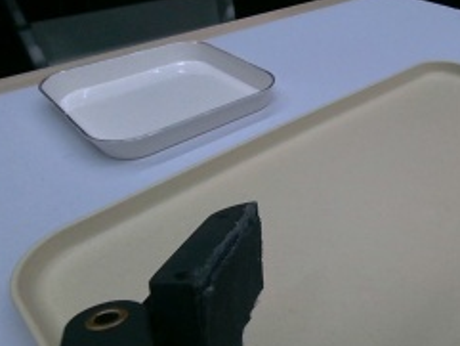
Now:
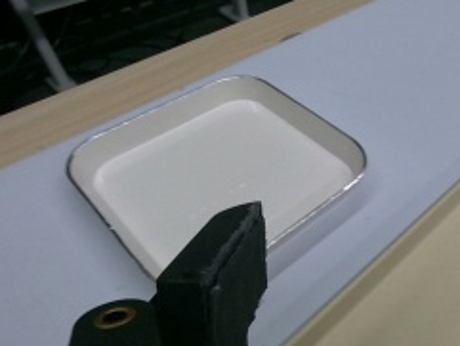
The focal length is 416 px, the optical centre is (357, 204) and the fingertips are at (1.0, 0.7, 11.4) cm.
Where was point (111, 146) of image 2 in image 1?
[77, 81]
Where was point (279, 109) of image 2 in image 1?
[219, 64]
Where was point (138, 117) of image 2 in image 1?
[100, 62]
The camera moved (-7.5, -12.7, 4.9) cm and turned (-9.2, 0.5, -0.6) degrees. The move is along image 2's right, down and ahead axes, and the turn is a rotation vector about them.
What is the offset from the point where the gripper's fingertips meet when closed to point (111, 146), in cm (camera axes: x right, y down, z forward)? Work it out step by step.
Match in image 1: (77, 81)
Lens distortion: small
With the camera's turn undone = (77, 81) rotated by (9.2, -0.5, 0.6) degrees = (55, 0)
Parallax in y = 0 − 146 = -146 px
Pixels from centre = 0 − 204 = -204 px
Depth = (focal length × move down − pixels from centre × move ahead) ÷ parallax = (416 × (-12.7) − (-204) × 4.9) ÷ (-146) = (-5283.2 − (-999.6)) ÷ (-146) = -4283.6 ÷ (-146) = 29.3 cm
Right of the camera ≈ -17.5 cm
Down from the camera ≈ -4.2 cm
From the fingertips = (right, down, depth) − fingertips = (-17.5, -4.2, 29.3) − (1.0, 0.7, 11.4) = (-18.5, -4.9, 17.9) cm
Between the fingers? no
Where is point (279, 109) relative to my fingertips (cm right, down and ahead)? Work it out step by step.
Match in image 1: (219, 64)
Lens distortion: small
With the camera's turn undone = (219, 64) rotated by (9.2, -0.5, 0.6) degrees = (207, -18)
Parallax in y = -18 − 109 = -127 px
Pixels from centre = -18 − 204 = -222 px
Depth = (focal length × move down − pixels from centre × move ahead) ÷ parallax = (416 × (-12.7) − (-222) × 4.9) ÷ (-127) = (-5283.2 − (-1087.8)) ÷ (-127) = -4195.4 ÷ (-127) = 33.0 cm
Right of the camera = (x − centre x) × depth ÷ focal length = (279 − 357) × 33.0 ÷ 416 = -6.2 cm
Down from the camera = (y − centre y) × depth ÷ focal length = (109 − 204) × 33.0 ÷ 416 = -7.5 cm
From the fingertips = (right, down, depth) − fingertips = (-6.2, -7.5, 33.0) − (1.0, 0.7, 11.4) = (-7.2, -8.2, 21.6) cm
Between the fingers? no
